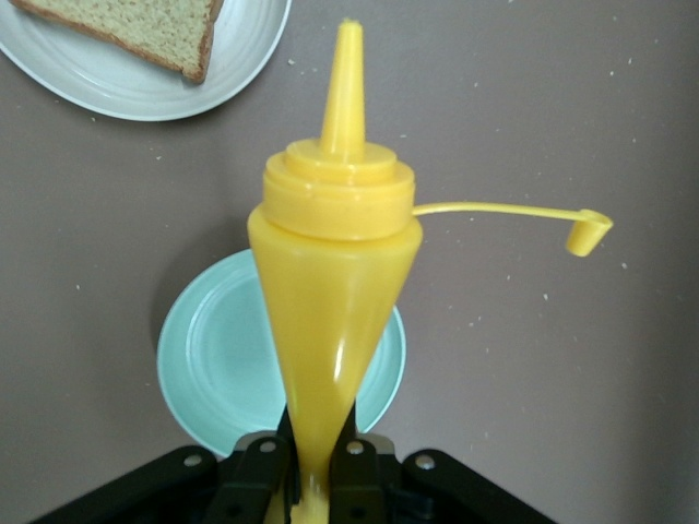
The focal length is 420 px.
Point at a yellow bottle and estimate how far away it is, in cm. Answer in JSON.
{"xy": [333, 228], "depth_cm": 10.4}
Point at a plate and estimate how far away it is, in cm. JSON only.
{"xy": [89, 71], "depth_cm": 27.7}
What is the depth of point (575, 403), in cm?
44.7
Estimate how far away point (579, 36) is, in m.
0.349
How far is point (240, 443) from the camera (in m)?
0.123
